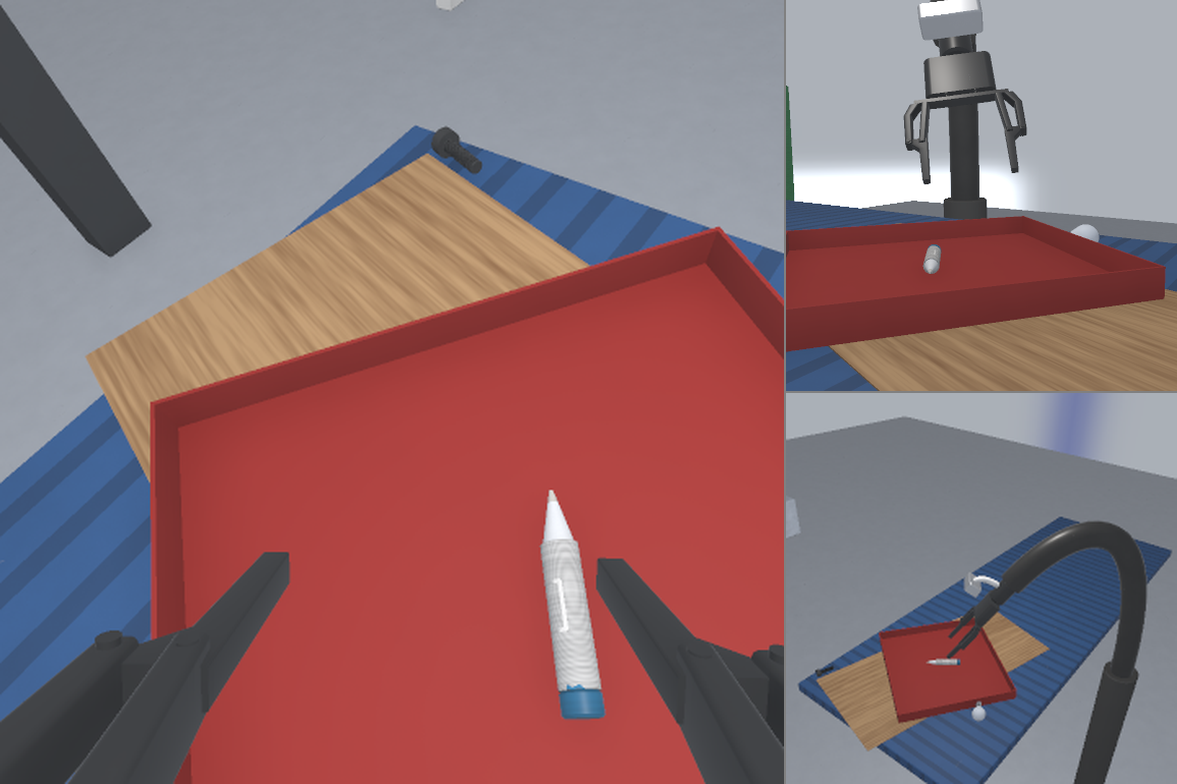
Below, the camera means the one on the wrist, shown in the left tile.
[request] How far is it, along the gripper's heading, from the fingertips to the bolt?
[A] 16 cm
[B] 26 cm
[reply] B
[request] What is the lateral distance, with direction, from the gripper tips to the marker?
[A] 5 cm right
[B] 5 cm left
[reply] A
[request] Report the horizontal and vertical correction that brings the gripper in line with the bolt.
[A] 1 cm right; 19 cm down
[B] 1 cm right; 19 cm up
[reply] B
